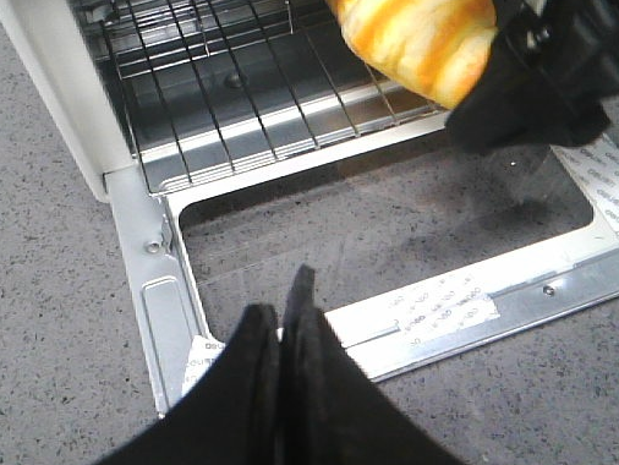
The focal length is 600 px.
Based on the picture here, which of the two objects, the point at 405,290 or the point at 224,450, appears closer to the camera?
the point at 224,450

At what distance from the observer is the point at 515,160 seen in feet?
1.296

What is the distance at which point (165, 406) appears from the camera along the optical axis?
0.277 metres

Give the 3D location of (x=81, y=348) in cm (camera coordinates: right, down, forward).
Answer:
(-12.6, 6.4, 33.0)

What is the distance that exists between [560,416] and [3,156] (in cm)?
37.5

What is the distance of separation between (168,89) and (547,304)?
0.833 feet

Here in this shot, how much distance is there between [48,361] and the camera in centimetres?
32.7

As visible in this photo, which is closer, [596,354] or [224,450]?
[224,450]

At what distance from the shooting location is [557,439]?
306 mm

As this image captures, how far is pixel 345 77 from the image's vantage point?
0.379 meters

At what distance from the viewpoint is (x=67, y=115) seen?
28.4 cm

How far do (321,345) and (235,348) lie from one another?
0.014 meters

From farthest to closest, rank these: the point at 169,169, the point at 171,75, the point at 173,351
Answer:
the point at 171,75 > the point at 169,169 > the point at 173,351

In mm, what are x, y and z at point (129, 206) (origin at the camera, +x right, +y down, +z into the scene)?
(-100, -15, 331)

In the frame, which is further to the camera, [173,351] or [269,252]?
[269,252]

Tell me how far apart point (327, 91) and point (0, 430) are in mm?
262

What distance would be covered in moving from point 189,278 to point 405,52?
0.161m

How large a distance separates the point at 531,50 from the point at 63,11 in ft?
0.622

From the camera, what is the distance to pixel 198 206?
1.238 feet

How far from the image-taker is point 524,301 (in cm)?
30.7

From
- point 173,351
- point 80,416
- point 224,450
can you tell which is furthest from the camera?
point 80,416

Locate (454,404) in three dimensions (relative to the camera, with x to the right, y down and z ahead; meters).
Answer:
(0.074, 0.088, 0.315)

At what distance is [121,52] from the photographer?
39.4 cm
